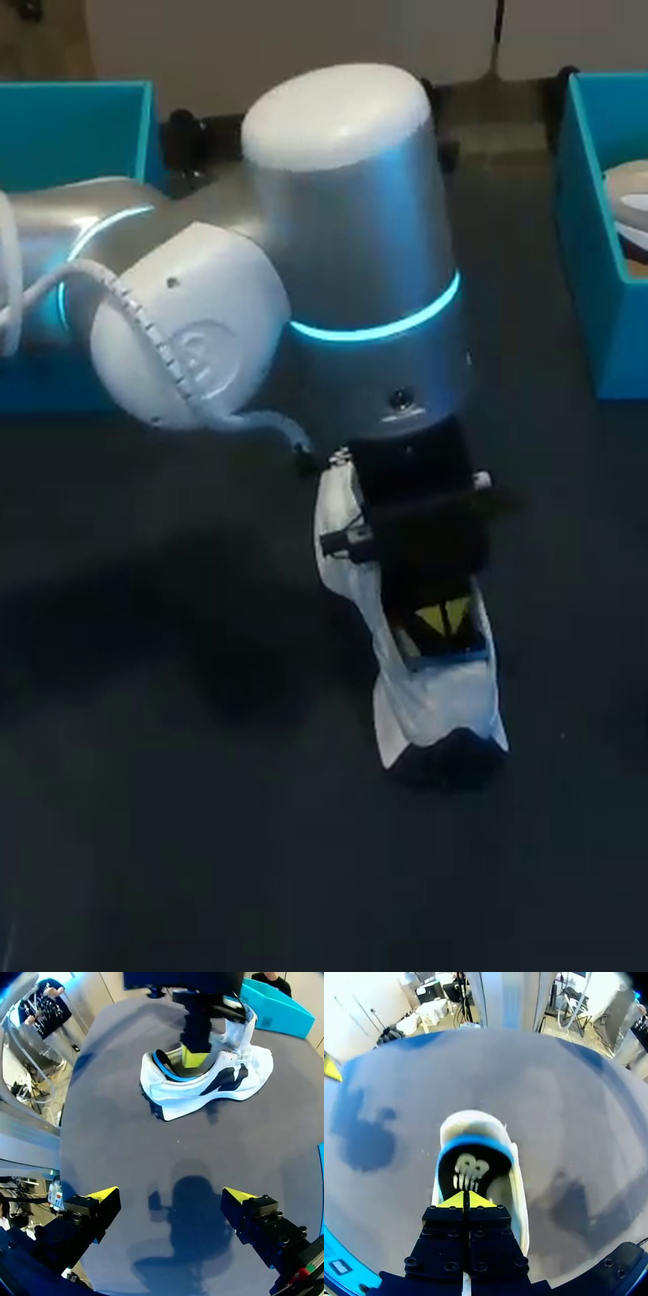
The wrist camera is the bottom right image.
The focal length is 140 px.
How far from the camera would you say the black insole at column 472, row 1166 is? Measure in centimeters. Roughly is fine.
12 centimeters
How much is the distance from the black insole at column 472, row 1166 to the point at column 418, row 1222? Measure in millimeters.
154 millimeters
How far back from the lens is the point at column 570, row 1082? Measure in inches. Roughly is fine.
9 inches
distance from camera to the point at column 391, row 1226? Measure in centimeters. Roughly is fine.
17 centimeters
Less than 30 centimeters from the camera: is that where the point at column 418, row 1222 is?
Yes
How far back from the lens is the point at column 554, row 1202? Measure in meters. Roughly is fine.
0.18 meters
